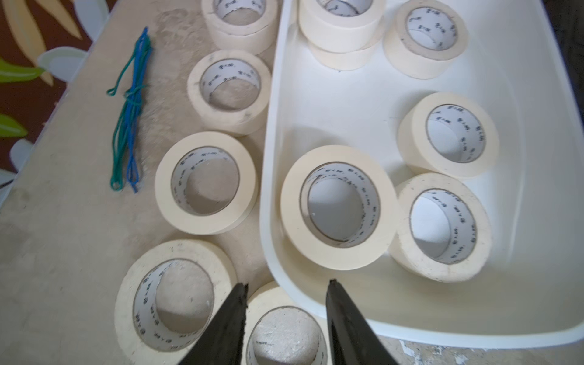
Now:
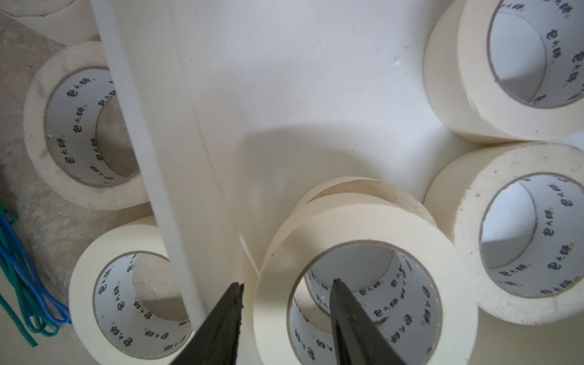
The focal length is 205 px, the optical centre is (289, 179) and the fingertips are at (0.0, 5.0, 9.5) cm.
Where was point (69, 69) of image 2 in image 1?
[229, 57]
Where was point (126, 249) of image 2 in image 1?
[213, 144]
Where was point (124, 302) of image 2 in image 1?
[182, 183]
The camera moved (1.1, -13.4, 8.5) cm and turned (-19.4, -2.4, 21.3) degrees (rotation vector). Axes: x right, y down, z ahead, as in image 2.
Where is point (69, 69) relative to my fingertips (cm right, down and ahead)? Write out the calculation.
Match in image 1: (229, 57)
Lens distortion: small, but non-square pixels can throw off triangulation
Estimated depth ≈ 14.2 cm
Right of the camera ≈ -15.3 cm
Down from the camera ≈ -7.1 cm
Offset = (right, down, depth) - fingertips = (-15.3, -7.1, 14.2) - (0.0, 5.0, 9.5) = (-15.3, -12.1, 4.7) cm
If I closed now, would that point be between the fingertips? no
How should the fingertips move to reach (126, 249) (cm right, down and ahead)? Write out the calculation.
Match in image 1: (213, 144)
Lens distortion: small
Corrected for the turn = (213, 144) rotated by (19.4, 2.4, -21.3) degrees = (194, 101)
Disparity in y = 101 - 249 = -148 px
Pixels from centre = 101 - 179 = -78 px
Depth = (focal length · move down - pixels from centre · move ahead) / disparity = (205 · (-13.4) - (-78) · 8.5) / (-148) = (-2747 - (-663)) / (-148) = -2084 / (-148) = 14.1 cm
Right of the camera ≈ -11.2 cm
Down from the camera ≈ 4.6 cm
Offset = (right, down, depth) - fingertips = (-11.2, 4.6, 14.1) - (0.0, 5.0, 9.5) = (-11.2, -0.4, 4.6) cm
If I closed now, would that point be between the fingertips? no
